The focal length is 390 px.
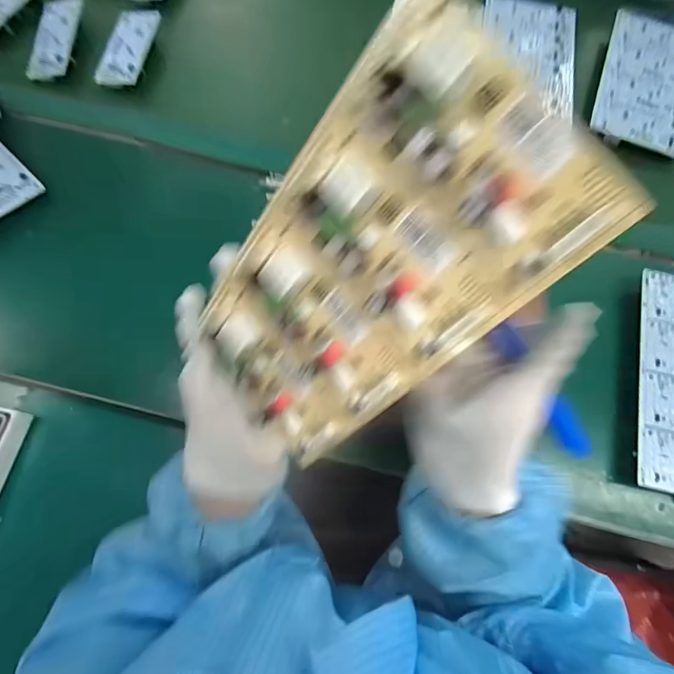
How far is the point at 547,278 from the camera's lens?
15.5 centimetres

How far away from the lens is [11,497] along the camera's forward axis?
1.368ft

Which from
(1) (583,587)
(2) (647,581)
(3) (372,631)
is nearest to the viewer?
(3) (372,631)

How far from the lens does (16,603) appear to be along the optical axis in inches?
16.32

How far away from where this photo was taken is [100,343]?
24.91 inches

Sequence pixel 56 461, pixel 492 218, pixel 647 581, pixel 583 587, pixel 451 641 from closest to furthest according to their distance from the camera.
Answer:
pixel 492 218, pixel 451 641, pixel 583 587, pixel 56 461, pixel 647 581

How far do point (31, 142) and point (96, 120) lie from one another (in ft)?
0.28

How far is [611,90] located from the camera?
47.4 cm

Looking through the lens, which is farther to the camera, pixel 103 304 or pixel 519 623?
pixel 103 304

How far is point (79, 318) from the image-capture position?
1.993ft

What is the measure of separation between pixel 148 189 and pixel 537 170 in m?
0.61

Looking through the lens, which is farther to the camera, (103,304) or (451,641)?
(103,304)

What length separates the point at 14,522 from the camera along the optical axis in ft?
1.38

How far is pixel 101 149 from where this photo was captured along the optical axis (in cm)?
56.1

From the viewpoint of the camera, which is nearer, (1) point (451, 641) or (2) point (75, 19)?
(1) point (451, 641)

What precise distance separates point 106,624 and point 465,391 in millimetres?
266

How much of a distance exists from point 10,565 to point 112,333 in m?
0.34

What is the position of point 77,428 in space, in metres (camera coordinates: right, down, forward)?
(-0.312, 0.114, 0.476)

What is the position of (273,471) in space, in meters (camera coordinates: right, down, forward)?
(-0.043, 0.093, 0.260)

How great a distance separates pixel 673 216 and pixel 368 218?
733 mm

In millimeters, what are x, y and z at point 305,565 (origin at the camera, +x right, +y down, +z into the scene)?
(-21, 160, 257)

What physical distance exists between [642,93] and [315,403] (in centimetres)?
56.7

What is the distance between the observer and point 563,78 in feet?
1.62
